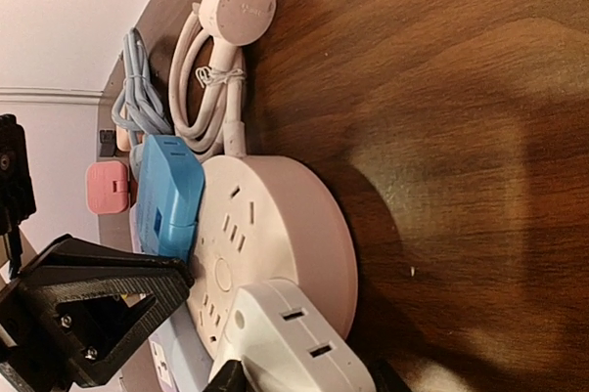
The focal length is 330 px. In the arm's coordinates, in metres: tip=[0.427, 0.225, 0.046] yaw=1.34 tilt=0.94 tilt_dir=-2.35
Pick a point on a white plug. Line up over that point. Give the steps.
White plug: pixel (295, 363)
Where the gripper would land: (305, 376)
Offset right in the image ~ 0.014 m (measured parallel to the ground, though from here the point appears left of the landing spot)
Offset up in the image ~ 0.016 m
Image right, in the arm's axes = (cos(yaw), sin(yaw)) = (cos(1.34), sin(1.34)) = (0.229, 0.973)
Image up, in the arm's axes = (-sin(yaw), cos(yaw)) = (-0.973, 0.229)
Move = offset right * image right + offset up * image up = 0.014 * (0.229, 0.973) + 0.016 * (-0.973, 0.229) = (-0.012, 0.017) m
New position = tip + move = (0.427, 0.225) + (-0.012, 0.017) = (0.415, 0.242) m
Distance to move = sqrt((-0.012)**2 + 0.017**2) = 0.021 m
Lined up before moving (within 0.02 m)? 0.021 >= 0.02, so no
